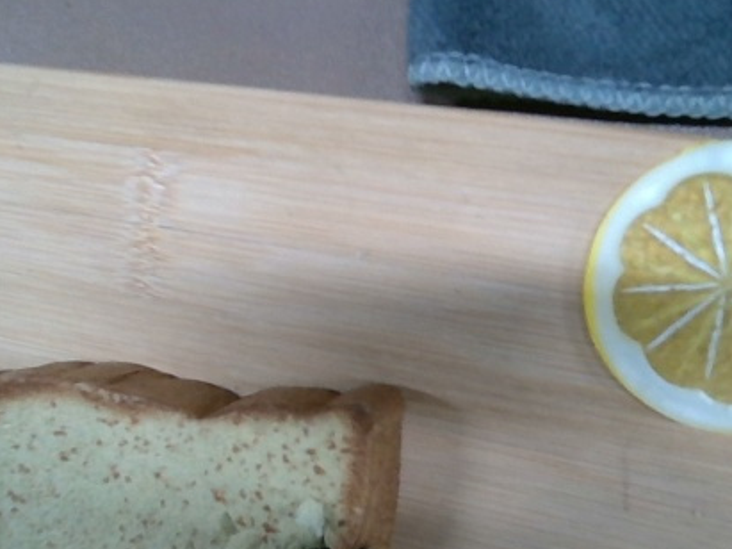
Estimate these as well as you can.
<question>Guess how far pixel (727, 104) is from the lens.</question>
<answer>5.7 inches</answer>
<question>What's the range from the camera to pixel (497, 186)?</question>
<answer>6.0 inches</answer>
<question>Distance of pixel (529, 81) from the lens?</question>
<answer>6.0 inches</answer>
